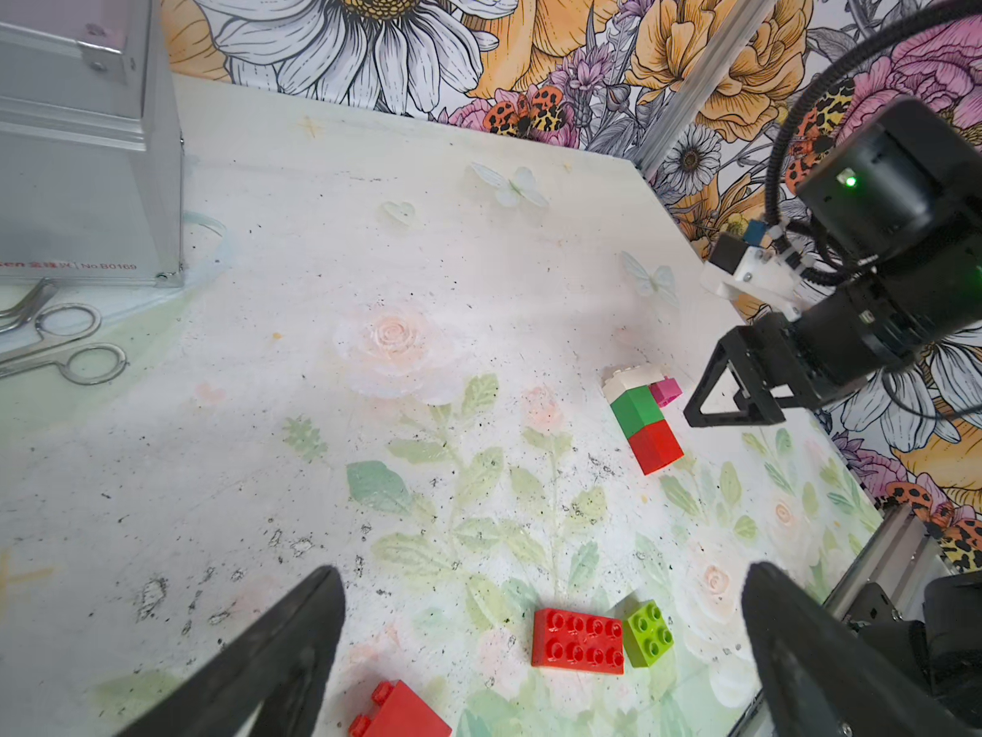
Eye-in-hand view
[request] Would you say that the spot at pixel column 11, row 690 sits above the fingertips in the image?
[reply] no
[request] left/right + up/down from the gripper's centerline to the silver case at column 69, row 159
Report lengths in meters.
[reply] left 0.257, then up 0.076
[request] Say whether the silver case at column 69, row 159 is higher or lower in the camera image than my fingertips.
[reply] higher
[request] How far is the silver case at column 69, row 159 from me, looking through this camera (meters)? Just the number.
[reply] 0.221
